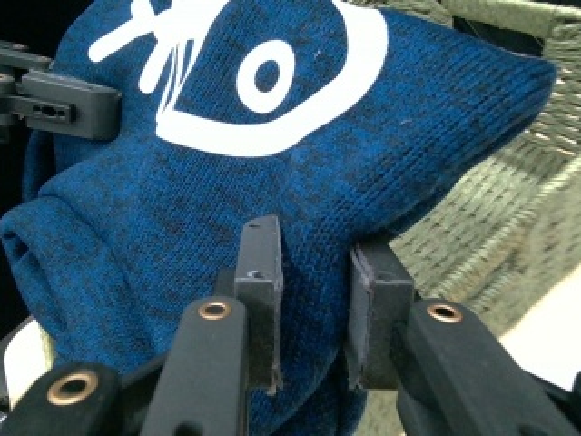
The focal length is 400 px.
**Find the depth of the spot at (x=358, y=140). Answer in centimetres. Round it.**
9 centimetres

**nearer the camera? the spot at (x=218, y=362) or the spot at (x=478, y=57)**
the spot at (x=218, y=362)

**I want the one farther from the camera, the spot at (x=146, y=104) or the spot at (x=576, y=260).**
the spot at (x=576, y=260)

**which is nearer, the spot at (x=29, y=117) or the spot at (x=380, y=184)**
the spot at (x=380, y=184)

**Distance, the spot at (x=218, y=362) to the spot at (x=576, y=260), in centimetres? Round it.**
29 centimetres

